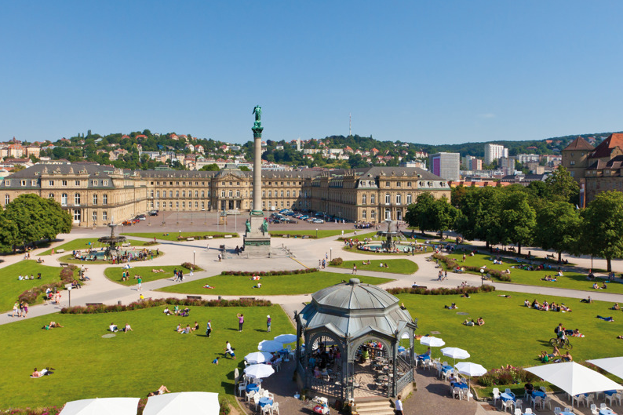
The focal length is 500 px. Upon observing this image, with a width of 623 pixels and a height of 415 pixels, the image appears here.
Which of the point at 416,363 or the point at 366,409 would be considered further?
the point at 416,363

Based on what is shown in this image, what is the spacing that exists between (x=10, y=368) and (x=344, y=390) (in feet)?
63.0

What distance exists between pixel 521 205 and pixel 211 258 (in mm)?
46818

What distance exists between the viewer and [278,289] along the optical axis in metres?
49.4

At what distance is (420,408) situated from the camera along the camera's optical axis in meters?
22.0

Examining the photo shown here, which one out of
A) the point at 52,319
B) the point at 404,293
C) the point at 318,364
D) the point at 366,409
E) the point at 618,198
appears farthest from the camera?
the point at 618,198

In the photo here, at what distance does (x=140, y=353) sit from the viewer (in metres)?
29.5

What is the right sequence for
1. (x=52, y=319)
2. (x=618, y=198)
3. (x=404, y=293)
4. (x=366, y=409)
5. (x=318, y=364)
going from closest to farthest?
(x=366, y=409)
(x=318, y=364)
(x=52, y=319)
(x=404, y=293)
(x=618, y=198)

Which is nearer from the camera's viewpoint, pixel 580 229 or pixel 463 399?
pixel 463 399

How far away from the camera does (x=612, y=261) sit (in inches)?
2777

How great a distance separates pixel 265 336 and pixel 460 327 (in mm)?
13931

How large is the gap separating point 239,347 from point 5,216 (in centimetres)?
5237

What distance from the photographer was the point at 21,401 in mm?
22308

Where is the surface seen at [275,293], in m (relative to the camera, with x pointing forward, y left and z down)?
(47.53, 3.46, 8.34)

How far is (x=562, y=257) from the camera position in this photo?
75231 mm

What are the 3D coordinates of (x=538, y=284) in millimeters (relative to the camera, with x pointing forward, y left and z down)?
(52374, -23707, 8169)

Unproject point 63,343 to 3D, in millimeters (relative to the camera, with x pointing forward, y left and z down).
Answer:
(31440, 16122, 8875)

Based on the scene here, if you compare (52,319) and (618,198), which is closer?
(52,319)

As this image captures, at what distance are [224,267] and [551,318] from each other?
3739 cm

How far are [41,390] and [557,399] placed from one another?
24968 millimetres

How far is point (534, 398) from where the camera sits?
73.2ft

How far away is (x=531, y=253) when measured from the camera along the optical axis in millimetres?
78299

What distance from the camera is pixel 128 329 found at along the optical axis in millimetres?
34124
